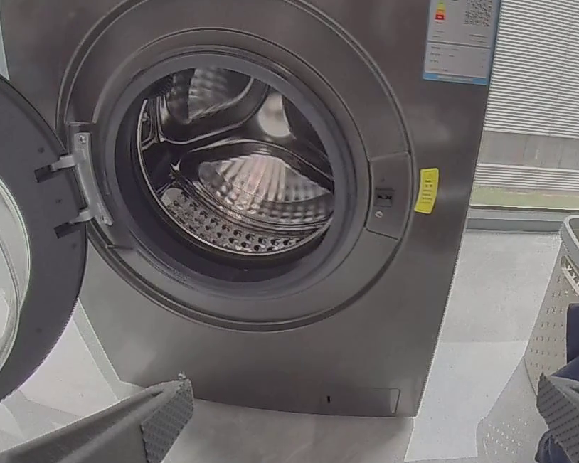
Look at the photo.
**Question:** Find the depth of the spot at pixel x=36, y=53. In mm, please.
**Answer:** 389 mm

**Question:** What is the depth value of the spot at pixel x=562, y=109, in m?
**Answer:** 0.983 m

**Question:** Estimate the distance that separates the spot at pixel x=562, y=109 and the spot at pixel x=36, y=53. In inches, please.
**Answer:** 54.4 in

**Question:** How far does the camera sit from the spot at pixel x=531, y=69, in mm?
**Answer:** 940 mm

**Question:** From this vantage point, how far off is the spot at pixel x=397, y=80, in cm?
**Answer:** 33.0 cm

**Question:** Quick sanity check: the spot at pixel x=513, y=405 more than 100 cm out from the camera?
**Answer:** no

